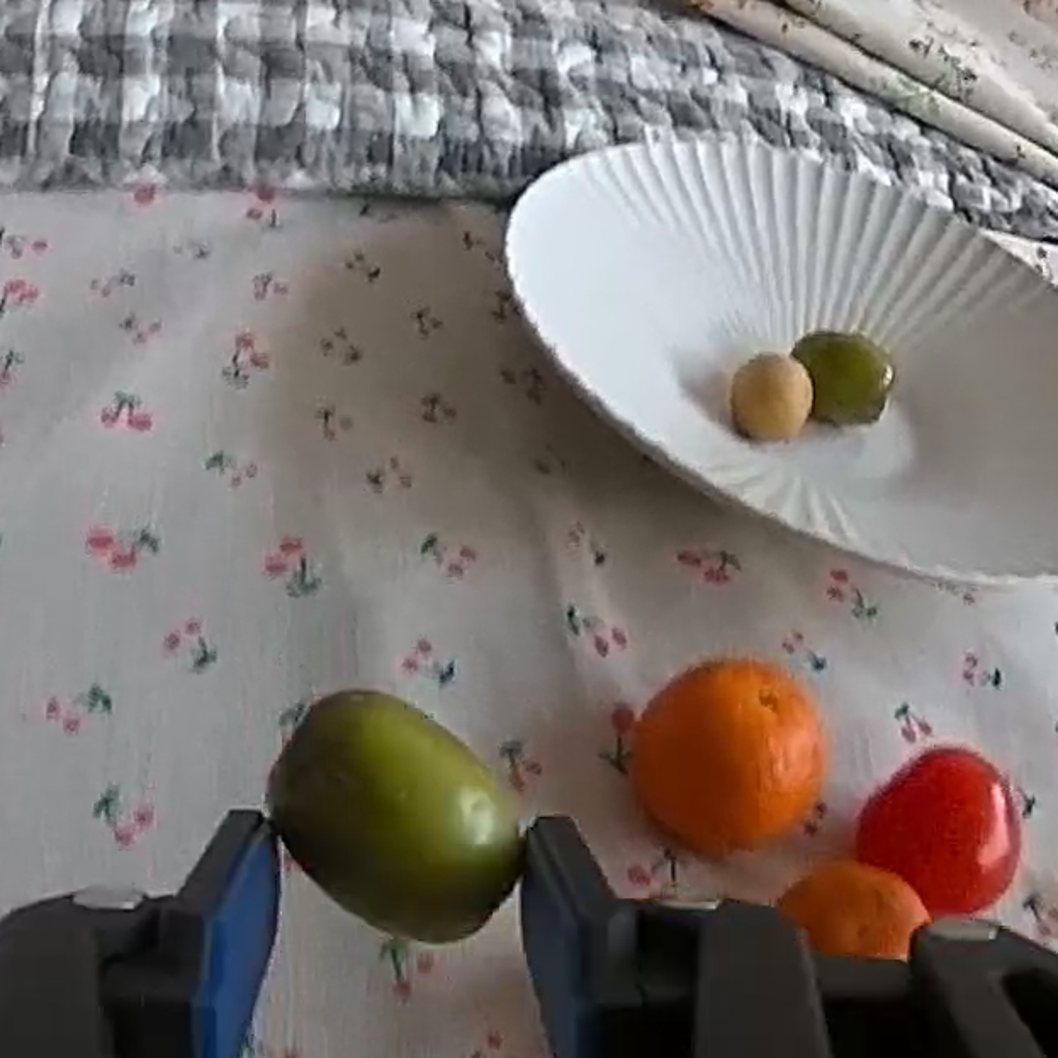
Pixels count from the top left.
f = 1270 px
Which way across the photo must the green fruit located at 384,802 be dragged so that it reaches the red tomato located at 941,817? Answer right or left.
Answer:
right
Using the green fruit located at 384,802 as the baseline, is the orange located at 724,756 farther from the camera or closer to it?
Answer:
farther
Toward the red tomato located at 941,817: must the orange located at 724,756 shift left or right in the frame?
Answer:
right
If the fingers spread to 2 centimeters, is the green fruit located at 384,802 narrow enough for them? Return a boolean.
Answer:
false
